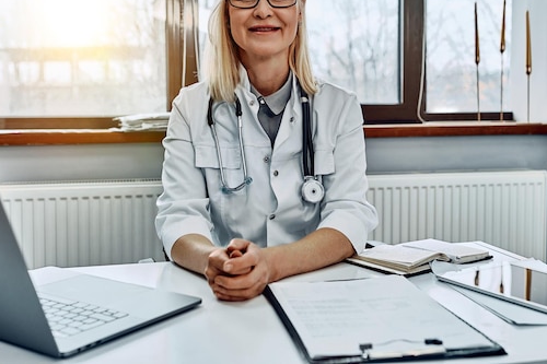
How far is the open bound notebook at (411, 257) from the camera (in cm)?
119.4
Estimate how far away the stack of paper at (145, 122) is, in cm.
193.2
